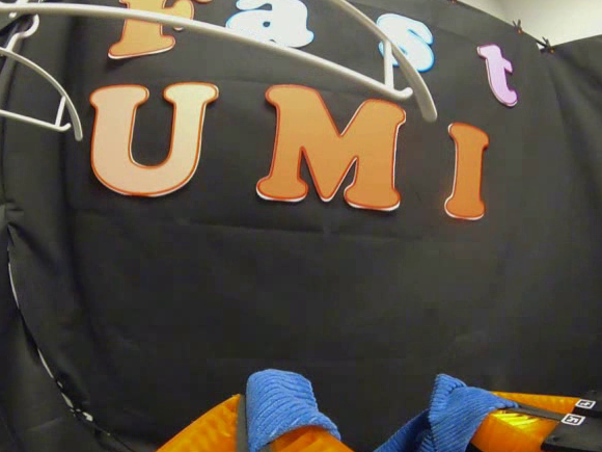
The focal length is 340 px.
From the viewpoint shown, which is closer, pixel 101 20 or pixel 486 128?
pixel 101 20

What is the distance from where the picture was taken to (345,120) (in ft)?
2.60

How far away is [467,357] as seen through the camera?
3.081 feet

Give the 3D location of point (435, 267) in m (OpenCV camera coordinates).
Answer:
(0.379, 0.126, 0.869)

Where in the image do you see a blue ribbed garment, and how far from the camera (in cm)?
(282, 400), 11.8 cm

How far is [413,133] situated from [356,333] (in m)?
0.62

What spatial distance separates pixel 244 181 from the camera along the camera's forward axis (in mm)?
763

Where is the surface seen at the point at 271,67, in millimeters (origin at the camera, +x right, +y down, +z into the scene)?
(-61, -454, 746)

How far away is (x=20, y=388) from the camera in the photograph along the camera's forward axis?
0.57m

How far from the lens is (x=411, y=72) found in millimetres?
245

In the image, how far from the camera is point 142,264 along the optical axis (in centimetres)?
74.0

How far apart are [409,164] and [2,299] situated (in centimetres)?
117.1

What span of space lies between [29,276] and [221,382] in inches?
25.53

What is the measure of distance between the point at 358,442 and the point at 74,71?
1.58 metres

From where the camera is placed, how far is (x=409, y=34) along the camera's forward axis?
0.80 m

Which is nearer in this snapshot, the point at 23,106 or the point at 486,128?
the point at 23,106

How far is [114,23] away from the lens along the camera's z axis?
656mm
